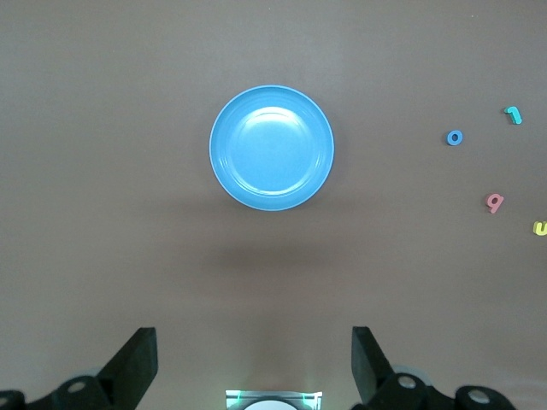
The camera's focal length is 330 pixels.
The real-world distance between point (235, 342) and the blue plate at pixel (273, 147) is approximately 14.8 inches.
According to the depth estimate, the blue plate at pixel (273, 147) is 21.4 inches from the camera.
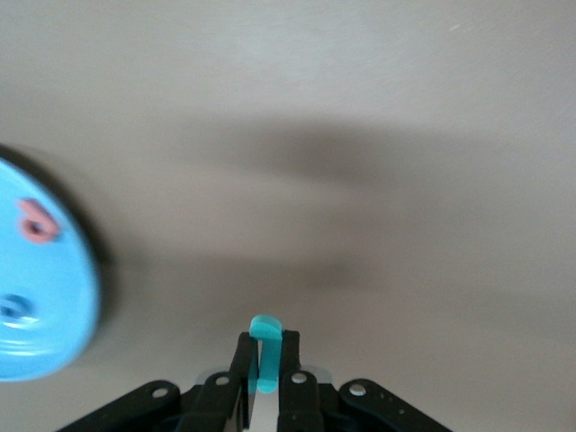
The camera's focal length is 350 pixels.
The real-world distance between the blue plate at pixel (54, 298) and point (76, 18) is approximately 8.2 inches.
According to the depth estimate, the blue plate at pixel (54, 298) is 11.0 inches from the camera.
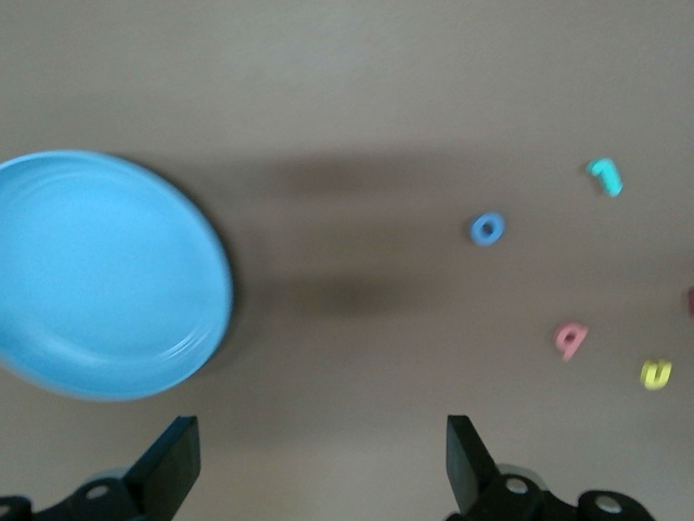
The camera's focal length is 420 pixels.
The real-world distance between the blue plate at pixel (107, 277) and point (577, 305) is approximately 15.7 inches.
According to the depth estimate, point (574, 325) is 14.8 inches from the camera.
